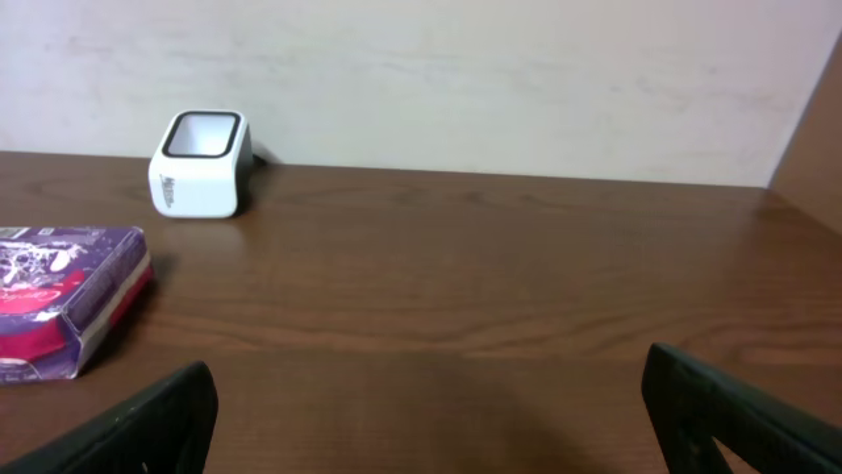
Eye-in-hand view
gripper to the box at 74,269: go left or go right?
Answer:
left
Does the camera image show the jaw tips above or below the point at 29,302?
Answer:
Below.
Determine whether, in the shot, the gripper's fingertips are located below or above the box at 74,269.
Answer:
Below.
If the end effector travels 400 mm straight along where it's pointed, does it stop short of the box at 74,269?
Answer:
No.
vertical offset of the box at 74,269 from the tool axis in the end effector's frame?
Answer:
Down: 70 mm.
